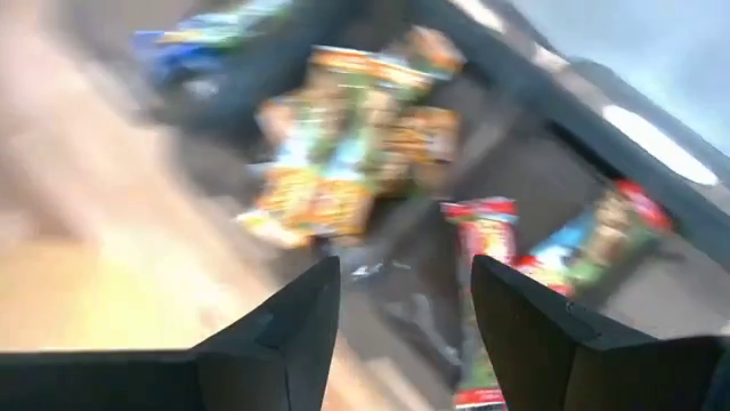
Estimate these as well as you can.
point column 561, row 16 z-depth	26.5 cm.
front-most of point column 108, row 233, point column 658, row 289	Point column 658, row 289.
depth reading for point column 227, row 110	26.5 cm.
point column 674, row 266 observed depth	23.2 cm.
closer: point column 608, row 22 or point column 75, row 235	Point column 608, row 22.
